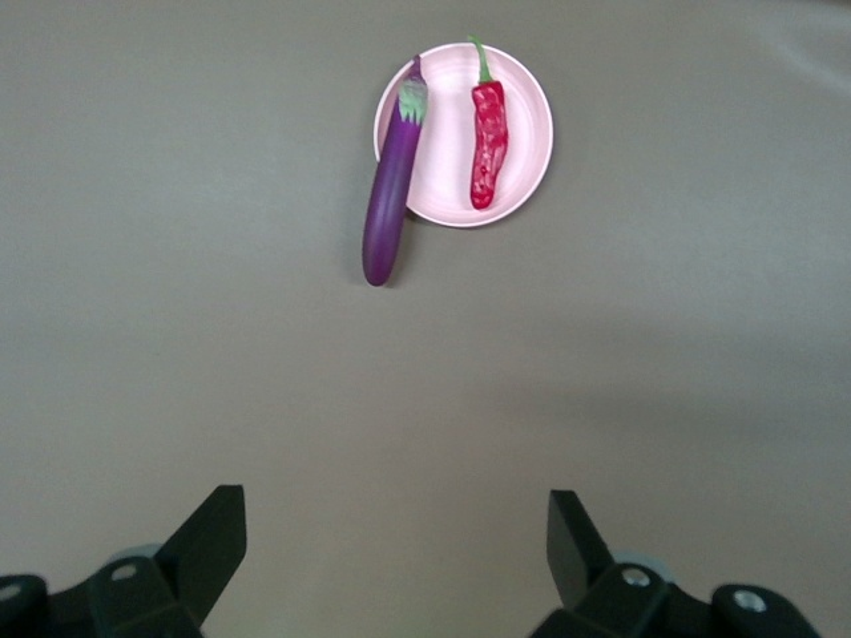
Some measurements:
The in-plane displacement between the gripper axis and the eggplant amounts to 3.1 cm left and 17.5 cm up.
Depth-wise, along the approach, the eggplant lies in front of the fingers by 39.7 cm.
